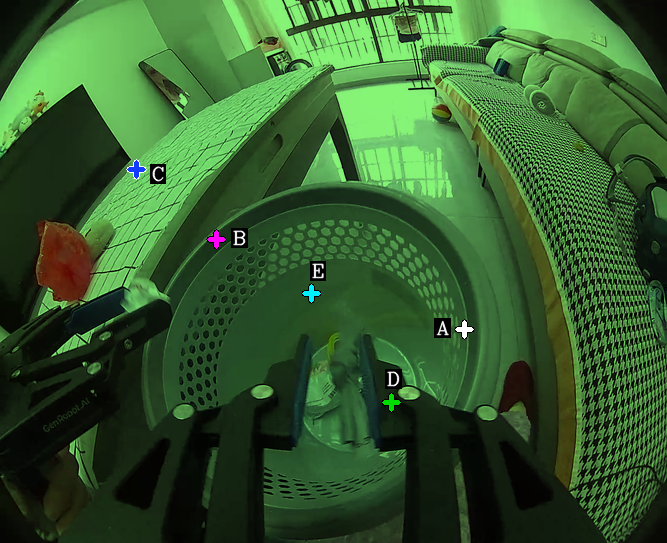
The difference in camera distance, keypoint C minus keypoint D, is 52.2 cm.
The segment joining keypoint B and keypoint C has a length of 73.9 cm.
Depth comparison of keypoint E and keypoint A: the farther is keypoint E.
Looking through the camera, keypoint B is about 22.6 cm away.
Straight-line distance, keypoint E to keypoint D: 24.1 cm.
